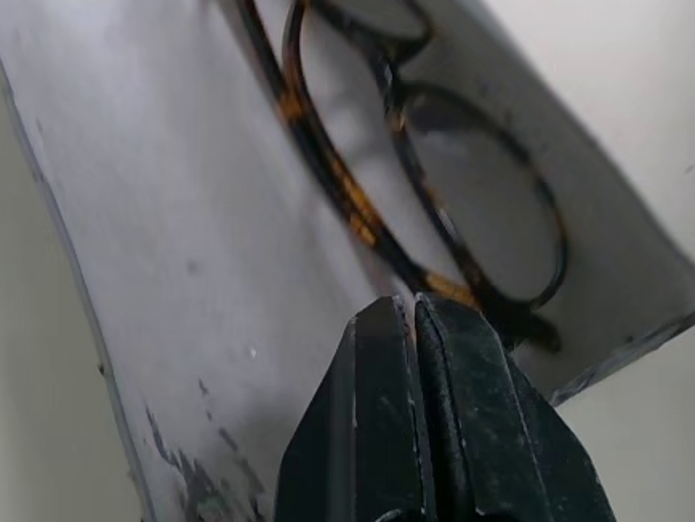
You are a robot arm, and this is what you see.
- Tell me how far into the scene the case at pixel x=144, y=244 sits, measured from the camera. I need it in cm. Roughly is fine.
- 14 cm
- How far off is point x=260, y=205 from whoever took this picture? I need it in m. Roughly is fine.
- 0.15 m
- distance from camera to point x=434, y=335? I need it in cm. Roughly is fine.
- 8 cm
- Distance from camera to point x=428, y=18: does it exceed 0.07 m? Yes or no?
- yes
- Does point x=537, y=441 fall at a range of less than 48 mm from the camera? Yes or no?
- no
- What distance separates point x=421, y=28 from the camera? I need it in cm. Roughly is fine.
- 17 cm
